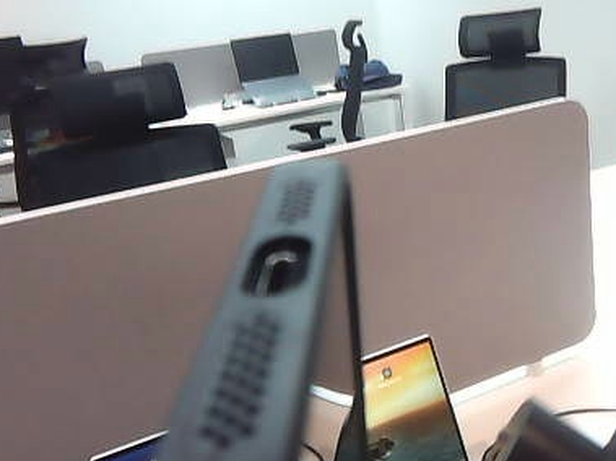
What's the depth to the spot at pixel column 468, row 286, in centimeters? Round it. Return JSON. Answer: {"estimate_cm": 86}
What's the depth to the spot at pixel column 259, row 124, in centimeters? Round it. Return JSON. Answer: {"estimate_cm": 400}
What's the depth to the spot at pixel column 109, row 307, in centimeters? Round it. Return JSON. Answer: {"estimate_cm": 72}
What's the depth to the spot at pixel column 225, row 78, in centimeters? Round it. Return JSON. Answer: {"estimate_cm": 452}
What's the depth to the spot at pixel column 199, row 224, in centimeters? Round it. Return JSON. Answer: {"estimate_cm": 73}
